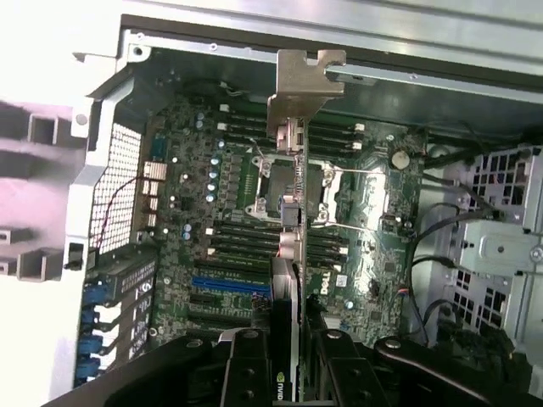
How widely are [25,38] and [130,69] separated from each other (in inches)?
10.35

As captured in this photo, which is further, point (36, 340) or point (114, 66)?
point (36, 340)

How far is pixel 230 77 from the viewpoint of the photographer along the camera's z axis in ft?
0.96

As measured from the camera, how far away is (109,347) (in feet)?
0.92

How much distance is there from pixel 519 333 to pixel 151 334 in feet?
1.24

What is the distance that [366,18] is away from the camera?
38.7 centimetres

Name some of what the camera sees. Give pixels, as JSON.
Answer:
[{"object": "gpu", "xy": [295, 213]}, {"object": "CPU socket", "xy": [288, 181]}]

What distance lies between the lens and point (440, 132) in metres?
0.38

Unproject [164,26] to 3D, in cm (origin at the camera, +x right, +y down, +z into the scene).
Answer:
(-7.1, -12.1, 22.1)

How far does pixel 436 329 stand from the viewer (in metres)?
0.38

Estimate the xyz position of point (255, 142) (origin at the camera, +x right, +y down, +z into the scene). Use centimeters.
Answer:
(-1.7, -7.2, 37.1)

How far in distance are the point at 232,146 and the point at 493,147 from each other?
11.26 inches

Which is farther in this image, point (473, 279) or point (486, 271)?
point (473, 279)

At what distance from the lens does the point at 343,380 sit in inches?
3.16

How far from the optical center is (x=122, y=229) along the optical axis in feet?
1.05

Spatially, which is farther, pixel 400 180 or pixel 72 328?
pixel 400 180

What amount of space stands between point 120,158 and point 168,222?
0.10 meters

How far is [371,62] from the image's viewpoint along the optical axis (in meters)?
0.22
